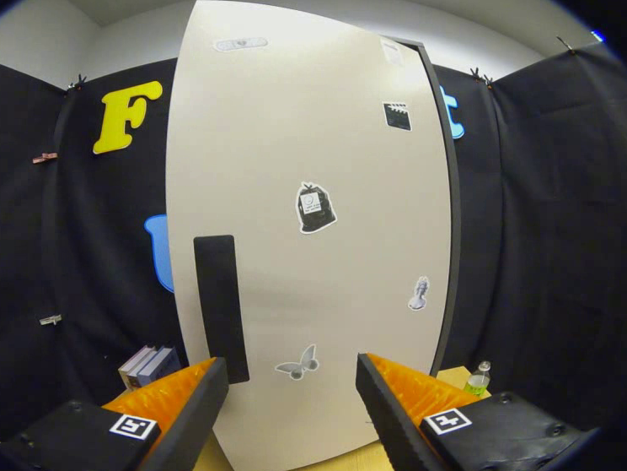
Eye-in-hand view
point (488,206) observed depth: 93.0 cm
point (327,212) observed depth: 27.9 cm
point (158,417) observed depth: 7.1 cm
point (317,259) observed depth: 27.8 cm
